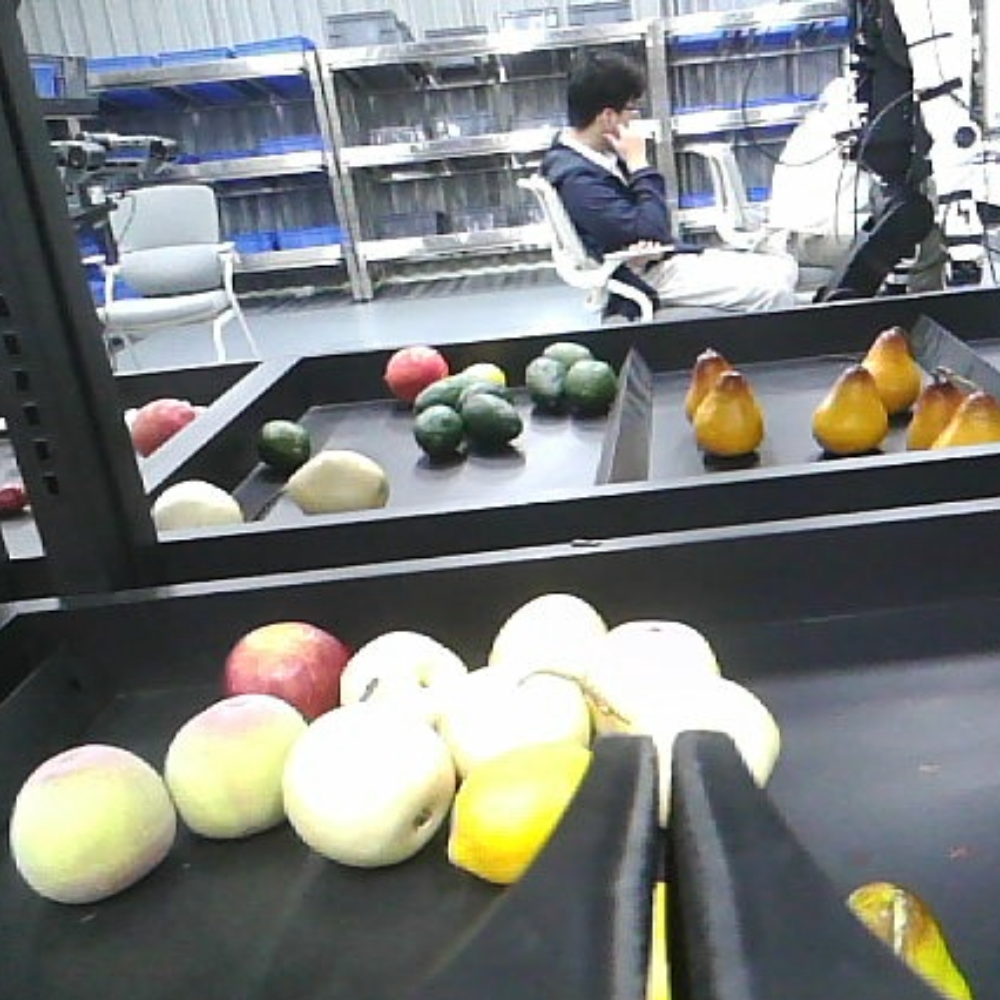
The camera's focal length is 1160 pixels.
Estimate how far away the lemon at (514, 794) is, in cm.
54.3
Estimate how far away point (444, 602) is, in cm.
82.1
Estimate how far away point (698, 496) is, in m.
0.916
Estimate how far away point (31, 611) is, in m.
0.811
